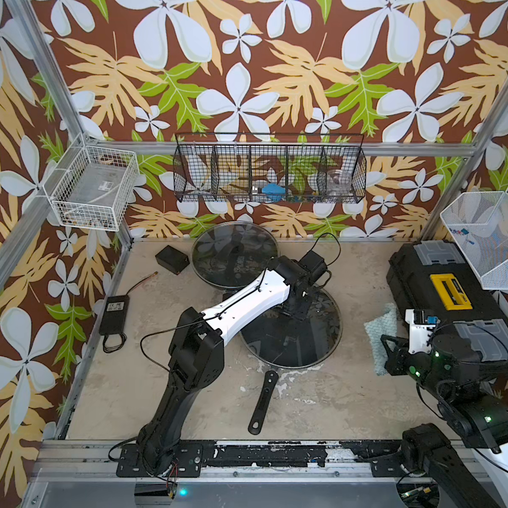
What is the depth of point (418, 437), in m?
0.668
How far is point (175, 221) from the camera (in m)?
1.194
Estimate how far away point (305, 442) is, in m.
0.785
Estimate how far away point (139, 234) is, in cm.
125.7
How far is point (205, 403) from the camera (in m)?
0.847
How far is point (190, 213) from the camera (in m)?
1.182
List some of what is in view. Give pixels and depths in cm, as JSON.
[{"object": "glass lid with steel rim", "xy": [285, 340], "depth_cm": 94.2}, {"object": "glass lid on back pan", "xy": [227, 254], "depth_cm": 95.4}, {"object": "small black battery box", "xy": [175, 261], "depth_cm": 110.9}, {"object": "red black adapter cable", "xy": [124, 342], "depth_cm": 95.5}, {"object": "blue object in basket", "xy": [274, 191], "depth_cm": 95.9}, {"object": "black power adapter brick", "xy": [114, 318], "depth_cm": 98.9}]
